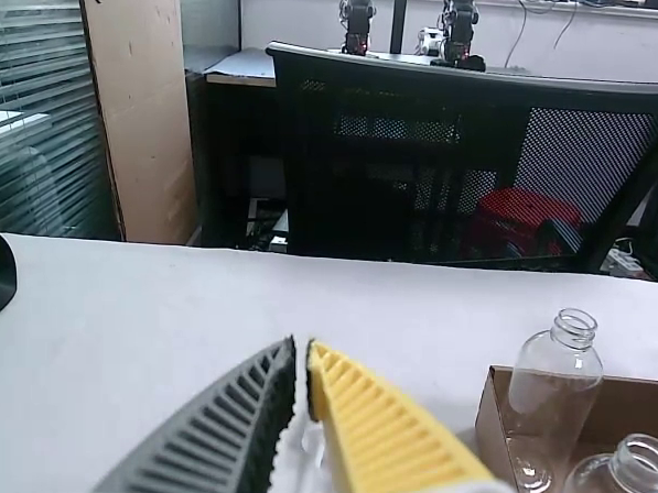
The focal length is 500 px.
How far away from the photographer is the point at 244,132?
1954mm

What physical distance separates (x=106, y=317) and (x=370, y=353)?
24.9 cm

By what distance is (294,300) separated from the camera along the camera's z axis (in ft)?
1.644

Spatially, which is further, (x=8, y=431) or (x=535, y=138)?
(x=535, y=138)

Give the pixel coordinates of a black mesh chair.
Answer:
(475, 157)

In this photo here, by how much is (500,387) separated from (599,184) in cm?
51.2

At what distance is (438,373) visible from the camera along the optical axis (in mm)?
418

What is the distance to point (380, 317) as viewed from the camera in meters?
0.483

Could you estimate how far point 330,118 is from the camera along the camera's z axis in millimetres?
708

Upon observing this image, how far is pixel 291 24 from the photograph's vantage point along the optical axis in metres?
2.238

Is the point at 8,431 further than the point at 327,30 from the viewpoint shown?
No

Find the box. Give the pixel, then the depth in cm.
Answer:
[496, 422], 30.1 cm

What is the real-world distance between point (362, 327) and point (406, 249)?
36.4cm

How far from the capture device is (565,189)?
2.374 ft

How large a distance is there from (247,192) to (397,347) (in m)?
1.731

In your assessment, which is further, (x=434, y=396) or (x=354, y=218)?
(x=354, y=218)

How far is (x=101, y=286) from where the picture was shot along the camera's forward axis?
514 millimetres

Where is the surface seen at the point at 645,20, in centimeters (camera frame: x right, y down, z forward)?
(123.1, -88.1, 191.0)

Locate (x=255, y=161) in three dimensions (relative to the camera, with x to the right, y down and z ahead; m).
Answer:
(-0.303, -0.350, 2.037)
